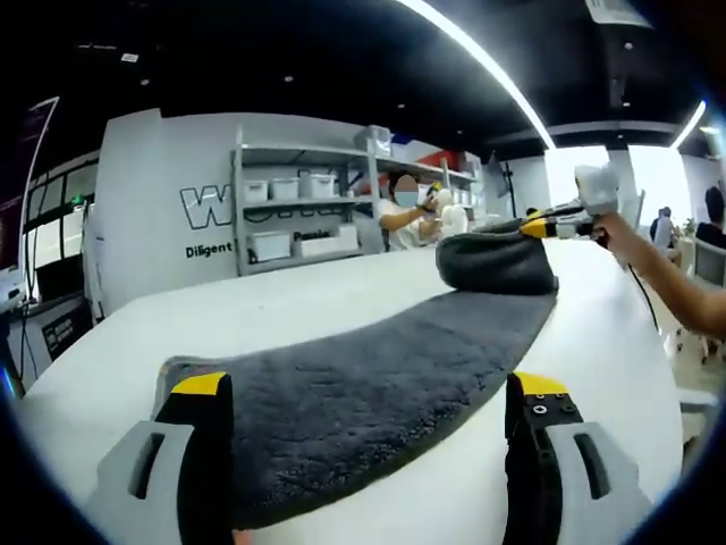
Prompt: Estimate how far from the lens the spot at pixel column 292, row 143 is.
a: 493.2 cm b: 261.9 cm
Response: b

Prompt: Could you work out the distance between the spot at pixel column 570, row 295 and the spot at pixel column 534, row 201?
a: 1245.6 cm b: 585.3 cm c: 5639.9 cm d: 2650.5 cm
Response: b

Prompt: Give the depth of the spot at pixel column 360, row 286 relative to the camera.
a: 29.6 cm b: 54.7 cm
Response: b

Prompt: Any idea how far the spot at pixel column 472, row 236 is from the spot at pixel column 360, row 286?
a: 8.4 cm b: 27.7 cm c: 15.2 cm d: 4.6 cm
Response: b

